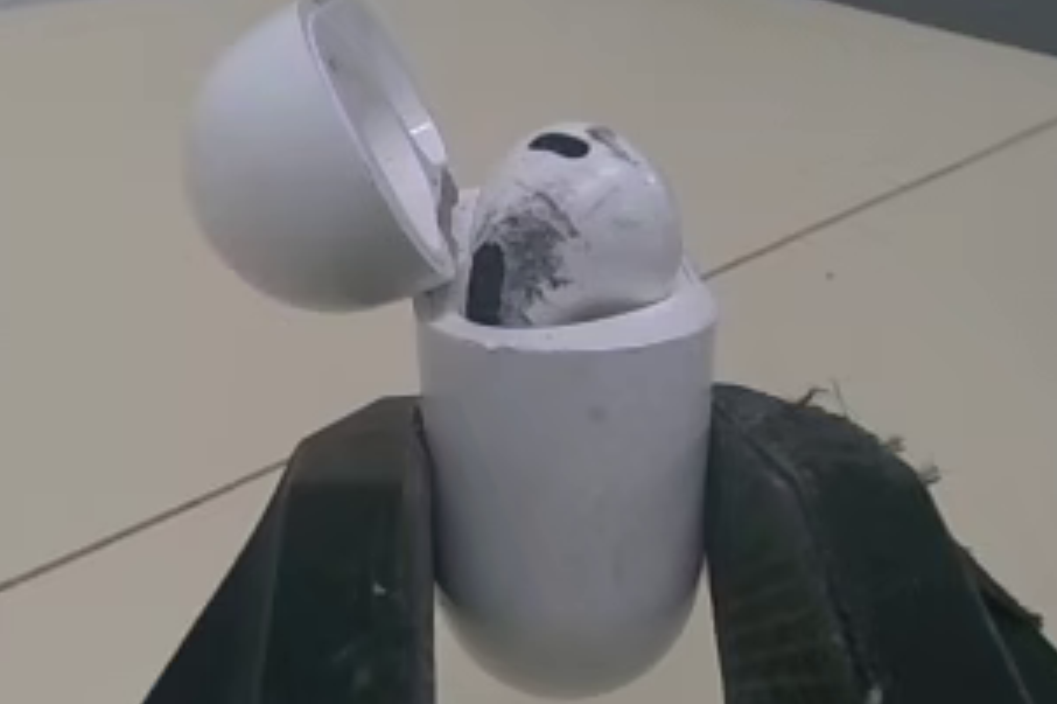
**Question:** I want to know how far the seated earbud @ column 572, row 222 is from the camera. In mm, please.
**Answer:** around 85 mm

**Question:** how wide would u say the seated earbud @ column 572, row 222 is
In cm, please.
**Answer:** around 1.3 cm

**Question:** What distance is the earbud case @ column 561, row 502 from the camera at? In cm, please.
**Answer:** around 8.4 cm

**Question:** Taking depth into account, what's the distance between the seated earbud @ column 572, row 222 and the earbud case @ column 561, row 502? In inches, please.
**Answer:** around 0.7 in

